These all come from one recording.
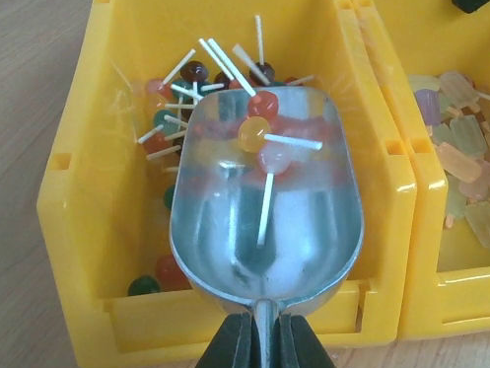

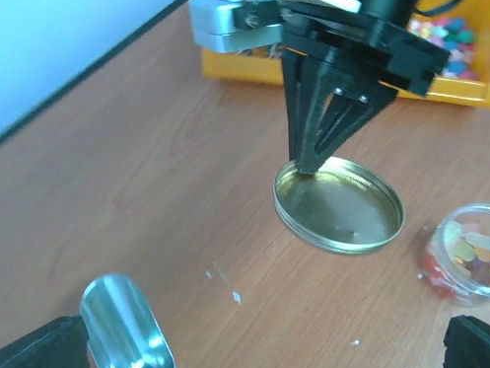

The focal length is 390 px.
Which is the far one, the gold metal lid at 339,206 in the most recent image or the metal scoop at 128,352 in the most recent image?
the metal scoop
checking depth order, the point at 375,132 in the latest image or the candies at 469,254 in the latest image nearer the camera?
the candies at 469,254 in the latest image
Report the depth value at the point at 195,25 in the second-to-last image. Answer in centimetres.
22.2 centimeters
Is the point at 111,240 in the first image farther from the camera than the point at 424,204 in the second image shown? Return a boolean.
false
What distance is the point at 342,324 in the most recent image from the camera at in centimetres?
36.0 centimeters
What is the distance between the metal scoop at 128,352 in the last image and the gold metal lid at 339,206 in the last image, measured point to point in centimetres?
22.4 centimeters
